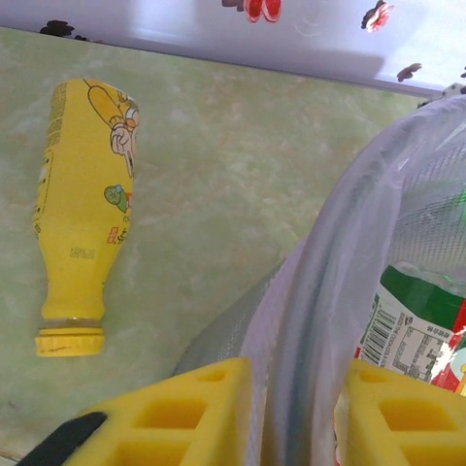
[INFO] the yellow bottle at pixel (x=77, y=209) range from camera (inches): 11
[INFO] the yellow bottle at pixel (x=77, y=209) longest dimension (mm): 205
